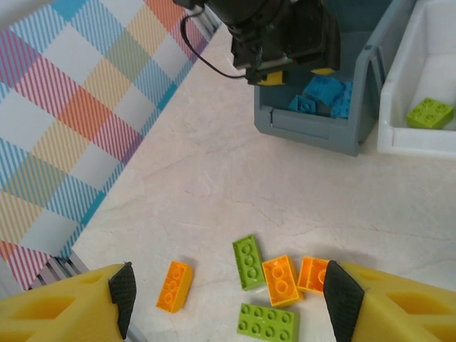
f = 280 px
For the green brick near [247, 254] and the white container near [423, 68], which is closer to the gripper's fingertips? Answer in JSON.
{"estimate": "green brick"}
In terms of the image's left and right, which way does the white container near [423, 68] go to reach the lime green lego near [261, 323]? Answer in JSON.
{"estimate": "left"}
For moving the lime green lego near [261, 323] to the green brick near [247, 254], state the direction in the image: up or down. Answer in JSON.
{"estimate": "up"}
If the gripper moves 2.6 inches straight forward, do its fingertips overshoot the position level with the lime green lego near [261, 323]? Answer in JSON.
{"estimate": false}
